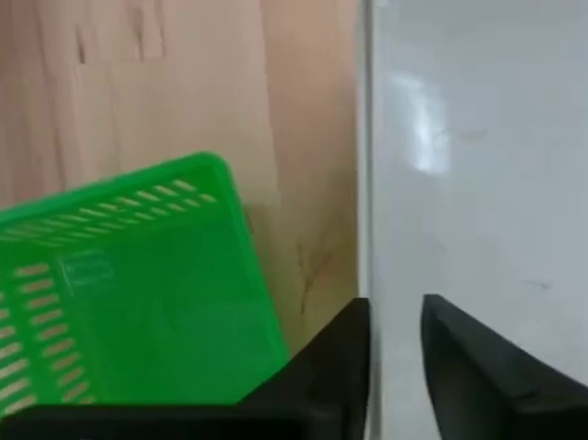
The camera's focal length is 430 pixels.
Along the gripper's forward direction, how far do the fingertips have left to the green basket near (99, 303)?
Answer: 8.8cm.
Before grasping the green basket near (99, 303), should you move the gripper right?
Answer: No.
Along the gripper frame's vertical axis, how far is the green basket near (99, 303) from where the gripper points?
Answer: 4.6cm down.
